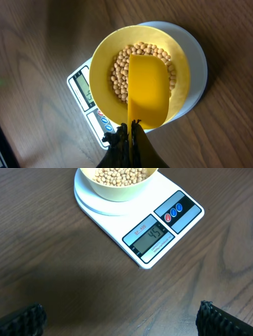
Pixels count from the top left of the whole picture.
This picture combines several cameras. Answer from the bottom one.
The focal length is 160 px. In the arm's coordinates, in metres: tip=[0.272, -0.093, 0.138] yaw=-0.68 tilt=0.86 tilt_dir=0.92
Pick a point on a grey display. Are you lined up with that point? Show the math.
Grey display: at (150, 237)
Where the gripper would land if lowered vertically: (124, 320)
Offset right in the picture: about 0.040 m
Offset up in the picture: about 0.120 m
Picture right, in the arm's axes = (cos(yaw), sin(yaw)) = (cos(-0.68), sin(-0.68)) = (0.778, -0.629)
Picture up, in the arm's axes = (-sin(yaw), cos(yaw)) = (0.629, 0.778)
Move = offset right * picture right + offset up * picture up = 0.040 * (0.778, -0.629) + 0.120 * (0.629, 0.778) = (0.107, 0.068) m
Goal = tip + move = (0.272, -0.093) + (0.107, 0.068) = (0.379, -0.025) m
Distance to move = sqrt(0.107^2 + 0.068^2) = 0.127 m
Lined up (within 0.02 m)? 0.127 >= 0.02, so no
